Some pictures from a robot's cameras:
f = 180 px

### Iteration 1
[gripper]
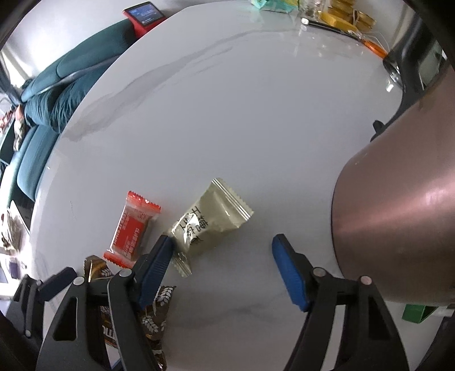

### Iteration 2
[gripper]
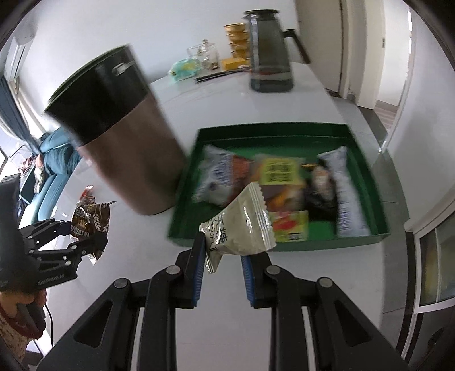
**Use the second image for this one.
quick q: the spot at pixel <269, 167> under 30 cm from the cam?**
Yep.

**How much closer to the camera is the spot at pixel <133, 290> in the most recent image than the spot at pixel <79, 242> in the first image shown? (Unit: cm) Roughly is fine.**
6 cm.

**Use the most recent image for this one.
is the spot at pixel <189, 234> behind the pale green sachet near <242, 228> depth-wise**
Yep.

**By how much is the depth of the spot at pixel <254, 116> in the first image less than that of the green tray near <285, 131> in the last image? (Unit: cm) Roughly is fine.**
14 cm.

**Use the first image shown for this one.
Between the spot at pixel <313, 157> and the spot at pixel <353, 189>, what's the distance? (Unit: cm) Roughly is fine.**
Roughly 5 cm.

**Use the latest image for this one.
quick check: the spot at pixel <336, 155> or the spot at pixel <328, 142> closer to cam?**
The spot at pixel <336, 155>.

